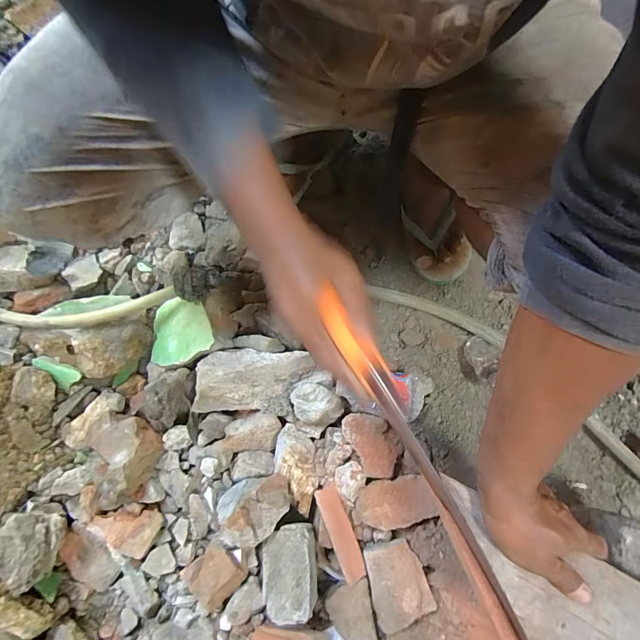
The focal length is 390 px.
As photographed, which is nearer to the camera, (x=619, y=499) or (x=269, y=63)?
(x=269, y=63)

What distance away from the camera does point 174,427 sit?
0.64 m

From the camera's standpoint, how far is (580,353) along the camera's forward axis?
0.24 meters

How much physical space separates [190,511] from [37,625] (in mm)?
242

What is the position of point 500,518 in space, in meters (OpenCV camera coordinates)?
(0.160, 0.176, 0.321)

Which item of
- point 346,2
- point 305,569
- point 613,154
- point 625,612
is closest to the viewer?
point 613,154

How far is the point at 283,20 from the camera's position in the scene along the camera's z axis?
36.9 cm

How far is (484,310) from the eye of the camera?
0.66 metres

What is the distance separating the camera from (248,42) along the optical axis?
1.398 feet

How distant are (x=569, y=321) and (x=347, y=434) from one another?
1.316ft

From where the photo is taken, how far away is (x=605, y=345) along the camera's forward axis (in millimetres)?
223

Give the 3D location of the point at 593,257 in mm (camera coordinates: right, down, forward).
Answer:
(157, -35, 215)

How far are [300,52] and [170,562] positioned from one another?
66.0cm

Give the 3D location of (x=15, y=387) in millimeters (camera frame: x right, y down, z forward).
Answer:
(-494, 114, 661)

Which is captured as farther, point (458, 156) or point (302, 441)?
point (302, 441)

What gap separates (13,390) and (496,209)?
0.77 m

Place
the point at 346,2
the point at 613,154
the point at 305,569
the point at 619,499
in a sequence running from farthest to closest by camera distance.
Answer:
1. the point at 619,499
2. the point at 305,569
3. the point at 346,2
4. the point at 613,154

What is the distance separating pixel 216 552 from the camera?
543mm

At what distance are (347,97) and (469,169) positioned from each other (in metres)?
0.17

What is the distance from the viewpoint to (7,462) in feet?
2.09

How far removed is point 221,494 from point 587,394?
1.740 ft

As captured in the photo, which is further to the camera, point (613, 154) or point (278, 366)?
point (278, 366)

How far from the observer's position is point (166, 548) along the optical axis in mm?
563
